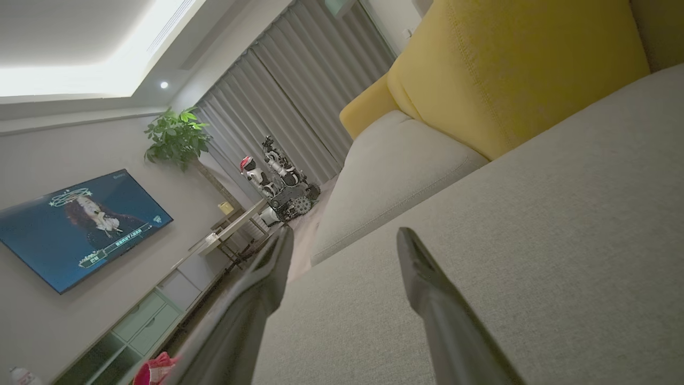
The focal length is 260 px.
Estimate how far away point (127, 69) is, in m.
2.814
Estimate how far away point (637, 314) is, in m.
0.159
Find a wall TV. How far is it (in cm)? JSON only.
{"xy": [80, 229], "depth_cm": 208.1}
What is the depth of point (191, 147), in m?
3.356
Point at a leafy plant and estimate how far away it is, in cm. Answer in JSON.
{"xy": [177, 134], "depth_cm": 318.5}
